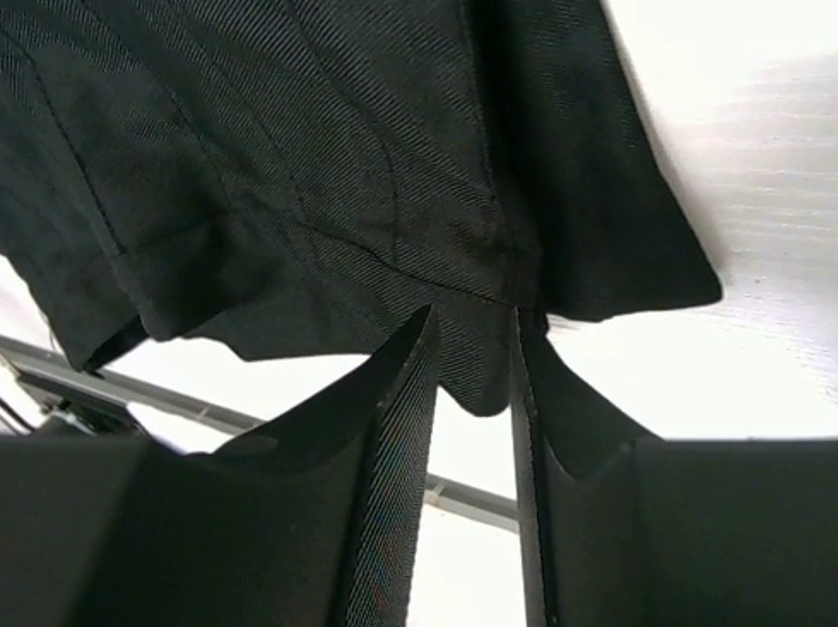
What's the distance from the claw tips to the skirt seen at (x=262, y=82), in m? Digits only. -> 0.087
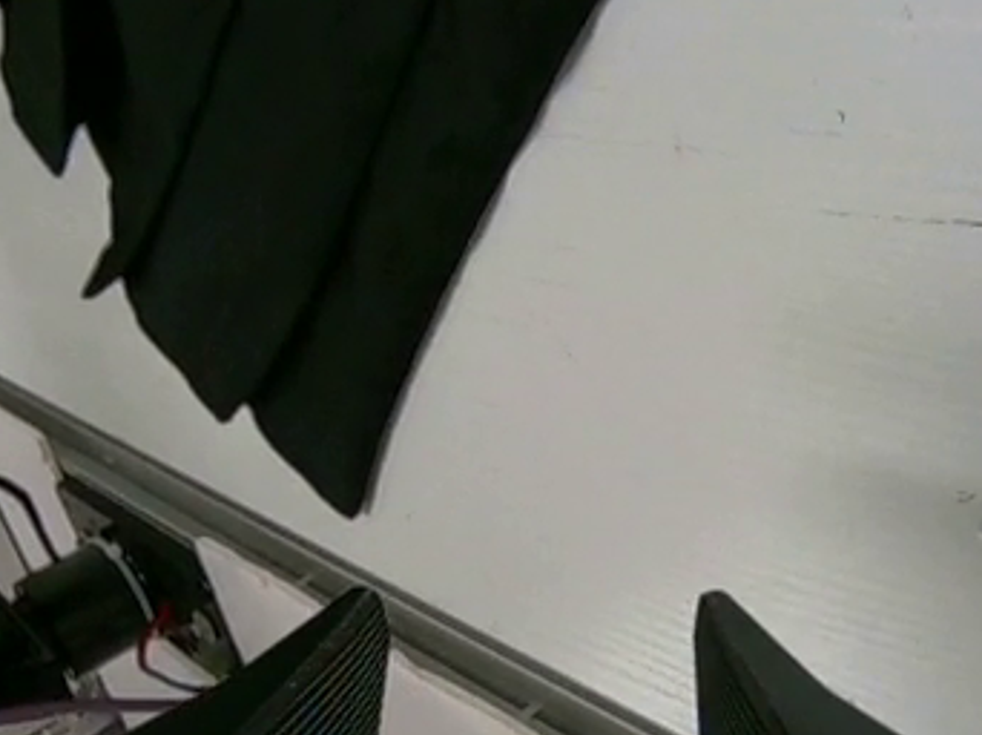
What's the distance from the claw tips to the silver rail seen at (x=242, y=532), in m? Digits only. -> 0.378
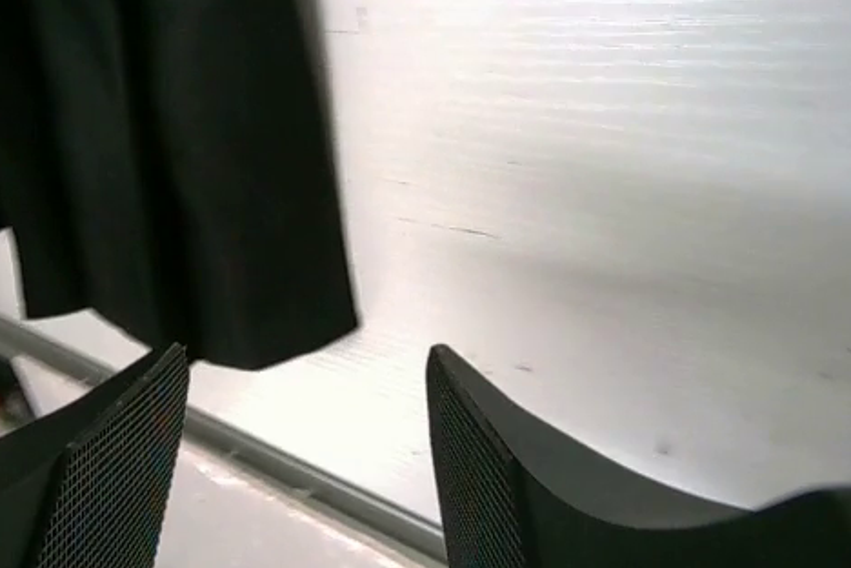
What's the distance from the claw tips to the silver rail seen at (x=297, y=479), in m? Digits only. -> 0.255
